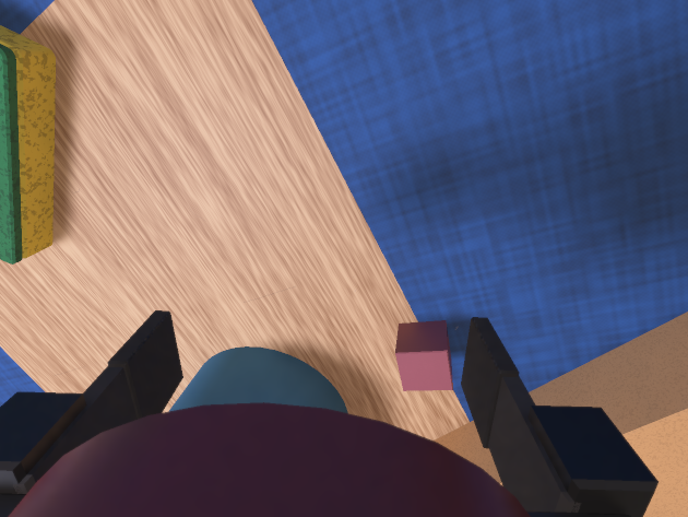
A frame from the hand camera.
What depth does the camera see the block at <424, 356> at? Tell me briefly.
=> Somewhere near 18.8 cm.
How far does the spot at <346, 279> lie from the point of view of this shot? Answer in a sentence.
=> The spot at <346, 279> sits about 20.7 cm away.
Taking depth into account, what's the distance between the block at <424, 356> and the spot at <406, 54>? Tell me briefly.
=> About 13.4 cm, straight-line.
